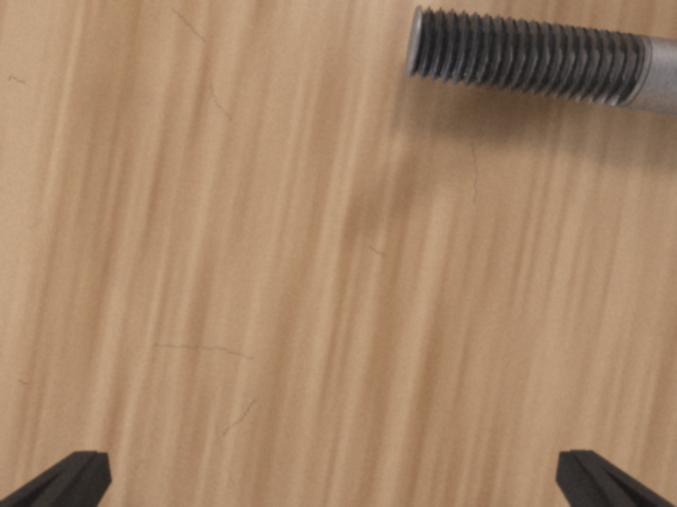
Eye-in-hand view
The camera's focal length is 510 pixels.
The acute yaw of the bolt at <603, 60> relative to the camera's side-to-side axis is 8°.
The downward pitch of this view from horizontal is 89°.
